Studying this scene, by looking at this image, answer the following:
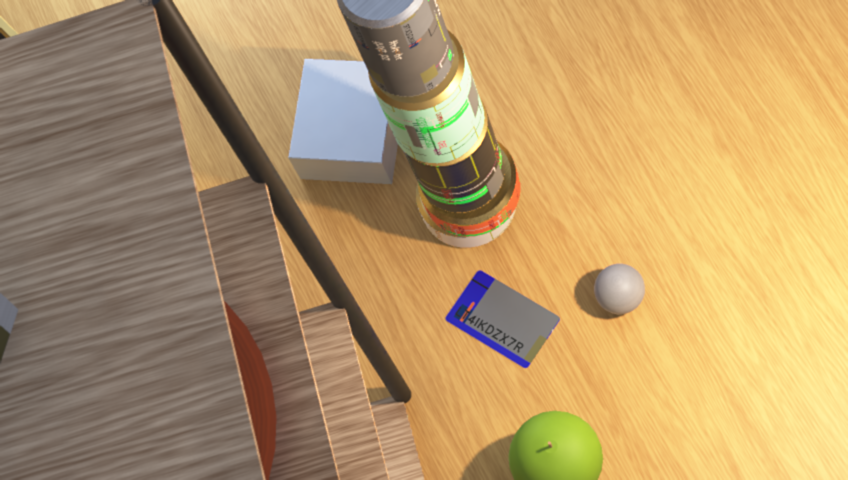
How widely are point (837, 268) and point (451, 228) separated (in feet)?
1.071

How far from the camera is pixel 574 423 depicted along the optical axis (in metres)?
1.671

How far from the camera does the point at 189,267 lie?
3.375 feet

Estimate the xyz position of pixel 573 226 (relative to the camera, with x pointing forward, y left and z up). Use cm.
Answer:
(179.7, -13.0, 1.2)

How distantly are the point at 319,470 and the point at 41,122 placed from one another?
0.291 m

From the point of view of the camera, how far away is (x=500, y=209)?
5.716 ft

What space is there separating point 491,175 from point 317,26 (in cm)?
29.4

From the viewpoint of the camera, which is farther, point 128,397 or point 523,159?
point 523,159

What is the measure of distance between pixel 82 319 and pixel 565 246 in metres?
0.818

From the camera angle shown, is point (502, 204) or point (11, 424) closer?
point (11, 424)

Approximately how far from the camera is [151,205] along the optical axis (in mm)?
1045

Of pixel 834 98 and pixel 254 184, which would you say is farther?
pixel 834 98

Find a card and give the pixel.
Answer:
(502, 319)

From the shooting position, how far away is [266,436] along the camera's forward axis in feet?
4.054

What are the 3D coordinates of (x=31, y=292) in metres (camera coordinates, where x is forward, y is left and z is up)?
(1.039, 0.197, -0.026)

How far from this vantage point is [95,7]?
6.427 ft

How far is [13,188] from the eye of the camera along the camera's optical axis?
1062 millimetres

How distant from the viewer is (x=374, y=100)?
5.966 feet
